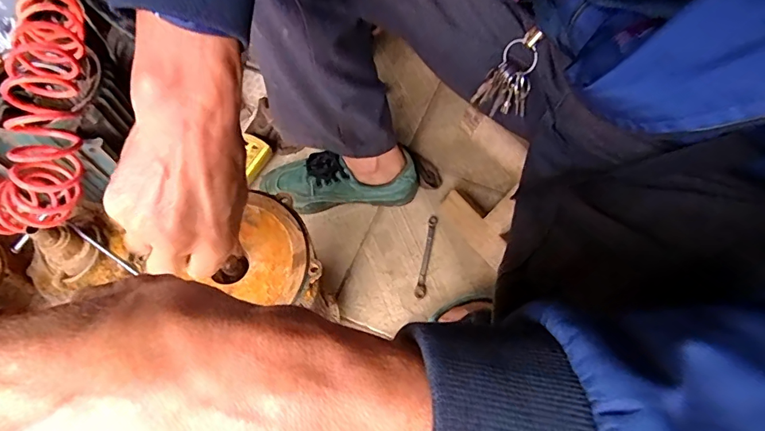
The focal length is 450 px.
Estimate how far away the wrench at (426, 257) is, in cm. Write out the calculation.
Edges: (432, 214), (418, 299)
Actual size parallel to the image plane ≈ 13.8 cm
Size in the image = √((432 − 418)² + (299 − 214)²) = 86 px
Depth = focal length × actual size / size in the image = 450 × 13.8 / 86 = 72.2 cm
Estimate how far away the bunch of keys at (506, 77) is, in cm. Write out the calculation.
Edges: (542, 32), (486, 115)
Actual size parallel to the image plane ≈ 10.4 cm
Size in the image = √((542 − 486)² + (115 − 32)²) = 100 px
Depth = focal length × actual size / size in the image = 450 × 10.4 / 100 = 46.8 cm
